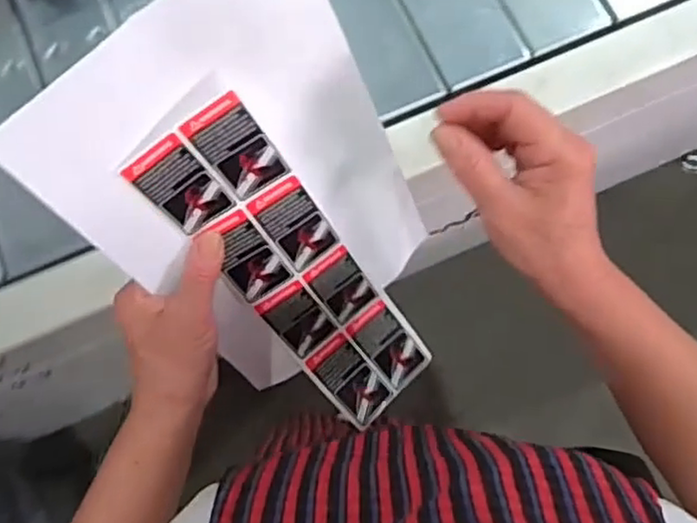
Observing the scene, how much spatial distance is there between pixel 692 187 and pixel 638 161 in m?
1.049

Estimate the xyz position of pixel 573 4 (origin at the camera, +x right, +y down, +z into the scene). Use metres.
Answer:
(0.249, -0.284, 0.743)

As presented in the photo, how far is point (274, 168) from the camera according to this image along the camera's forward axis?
0.379 m

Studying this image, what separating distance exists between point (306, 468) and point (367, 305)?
0.155m

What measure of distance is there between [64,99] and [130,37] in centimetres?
4.1

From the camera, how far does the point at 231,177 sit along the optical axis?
375 mm

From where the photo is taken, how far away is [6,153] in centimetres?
29.6

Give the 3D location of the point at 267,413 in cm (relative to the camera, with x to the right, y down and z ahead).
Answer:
(-14.7, 27.8, 122.9)

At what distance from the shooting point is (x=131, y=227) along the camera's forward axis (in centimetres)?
36.5

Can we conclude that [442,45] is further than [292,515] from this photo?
Yes

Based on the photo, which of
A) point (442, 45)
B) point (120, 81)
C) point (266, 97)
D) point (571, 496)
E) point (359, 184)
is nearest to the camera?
point (571, 496)

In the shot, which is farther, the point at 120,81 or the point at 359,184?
the point at 359,184

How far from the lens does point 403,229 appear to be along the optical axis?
0.494m

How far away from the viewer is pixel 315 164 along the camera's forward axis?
0.403 metres

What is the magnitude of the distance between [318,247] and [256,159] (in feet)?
0.257

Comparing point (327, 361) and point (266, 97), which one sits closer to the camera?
point (266, 97)

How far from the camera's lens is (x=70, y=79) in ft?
0.988

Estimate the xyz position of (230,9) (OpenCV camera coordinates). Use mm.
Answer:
(-58, -123, 329)

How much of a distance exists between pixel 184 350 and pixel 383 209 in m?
0.167

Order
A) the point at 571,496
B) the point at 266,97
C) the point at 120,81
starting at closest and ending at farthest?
1. the point at 571,496
2. the point at 120,81
3. the point at 266,97

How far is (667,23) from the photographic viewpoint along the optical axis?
74.0 centimetres

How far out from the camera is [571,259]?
34.3 cm

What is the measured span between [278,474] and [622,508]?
0.161 m
